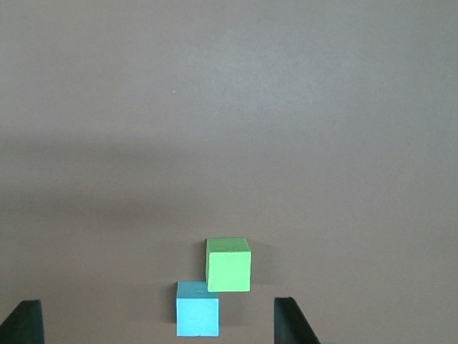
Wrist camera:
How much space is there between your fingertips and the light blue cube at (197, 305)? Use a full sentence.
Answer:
The light blue cube at (197, 305) lies roughly 43.0 centimeters from the fingertips.
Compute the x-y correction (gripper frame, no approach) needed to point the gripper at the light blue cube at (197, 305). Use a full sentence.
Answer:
The sideways and vertical offset from the gripper's axis to the light blue cube at (197, 305) is 3.2 centimeters right and 19.5 centimeters down.
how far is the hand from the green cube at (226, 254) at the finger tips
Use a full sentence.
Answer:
The Euclidean distance from the gripper fingertips to the green cube at (226, 254) is 40.2 centimeters.
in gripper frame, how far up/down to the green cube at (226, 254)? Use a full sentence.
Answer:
The gripper's vertical error to the green cube at (226, 254), expressed in its own frame, is 11.7 centimeters down.
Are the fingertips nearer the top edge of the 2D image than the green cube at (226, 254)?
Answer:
No.
